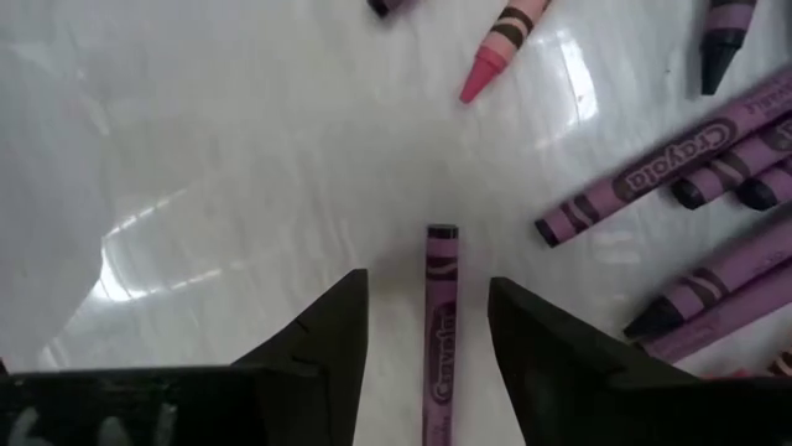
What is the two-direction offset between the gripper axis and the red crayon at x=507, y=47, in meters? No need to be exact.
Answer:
0.02 right, 0.06 up
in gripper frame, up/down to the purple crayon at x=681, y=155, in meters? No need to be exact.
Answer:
0.04 up
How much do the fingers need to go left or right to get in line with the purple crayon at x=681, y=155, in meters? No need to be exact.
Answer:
0.05 right
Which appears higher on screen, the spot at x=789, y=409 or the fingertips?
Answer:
the fingertips
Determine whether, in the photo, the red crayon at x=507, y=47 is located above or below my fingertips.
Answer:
above
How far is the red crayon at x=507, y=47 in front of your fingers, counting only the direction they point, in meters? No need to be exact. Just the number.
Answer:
0.01
